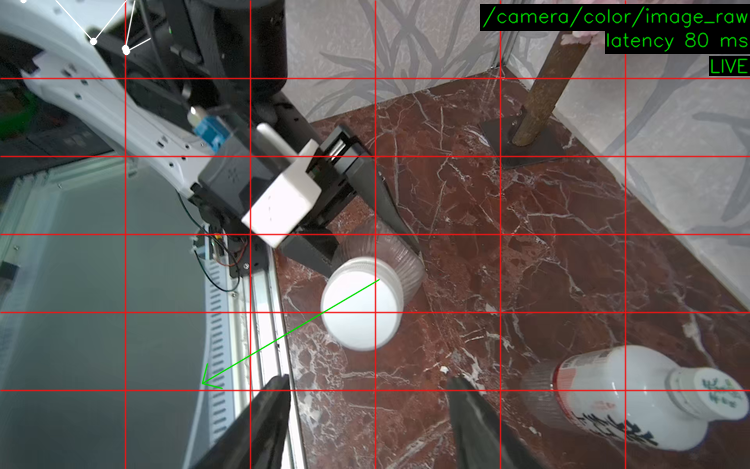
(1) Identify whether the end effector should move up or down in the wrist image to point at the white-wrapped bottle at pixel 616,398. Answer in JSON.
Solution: {"value": "down"}
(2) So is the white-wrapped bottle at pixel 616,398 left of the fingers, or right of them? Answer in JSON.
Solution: {"value": "right"}
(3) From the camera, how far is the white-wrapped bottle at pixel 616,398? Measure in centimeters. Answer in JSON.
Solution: {"value_cm": 22}
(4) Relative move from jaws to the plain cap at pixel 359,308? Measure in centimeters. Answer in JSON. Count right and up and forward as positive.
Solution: {"right_cm": 0, "up_cm": 0, "forward_cm": 3}
